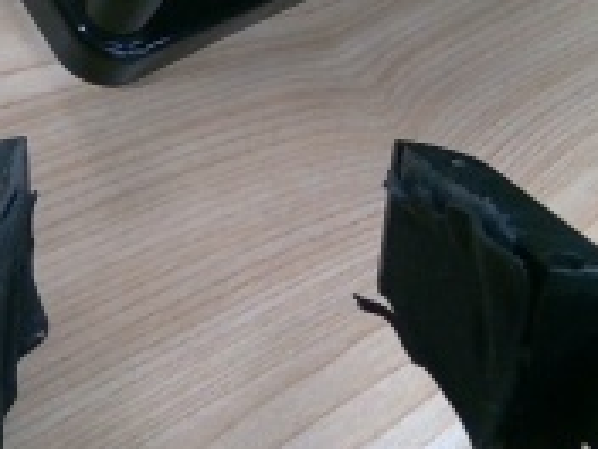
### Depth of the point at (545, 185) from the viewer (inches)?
Close to 8.5 inches.

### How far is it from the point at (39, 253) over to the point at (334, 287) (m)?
roughly 0.068 meters

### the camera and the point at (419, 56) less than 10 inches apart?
yes

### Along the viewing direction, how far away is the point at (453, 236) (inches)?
Approximately 3.7 inches.

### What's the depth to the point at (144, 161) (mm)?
It's 158 millimeters away.

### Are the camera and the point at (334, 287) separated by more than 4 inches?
yes

